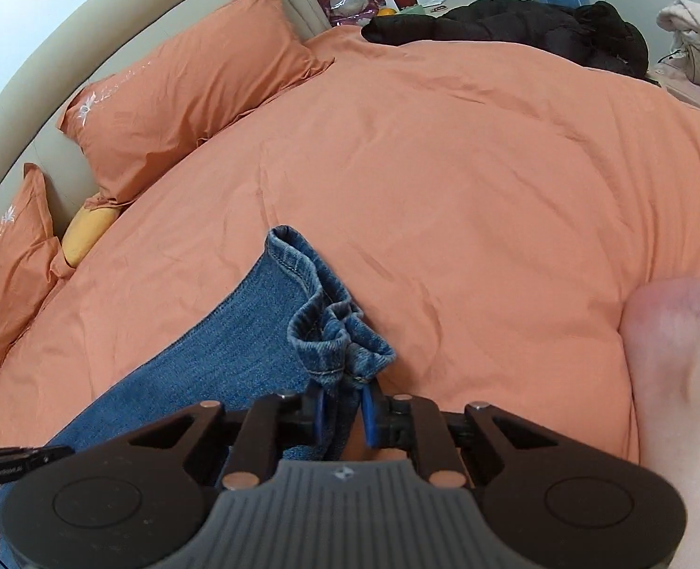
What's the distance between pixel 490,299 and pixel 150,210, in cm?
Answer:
~58.6 centimeters
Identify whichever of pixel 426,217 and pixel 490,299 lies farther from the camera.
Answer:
It's pixel 426,217.
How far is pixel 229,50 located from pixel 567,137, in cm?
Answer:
It's about 72.2 centimeters.
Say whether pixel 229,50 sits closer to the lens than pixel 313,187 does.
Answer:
No.
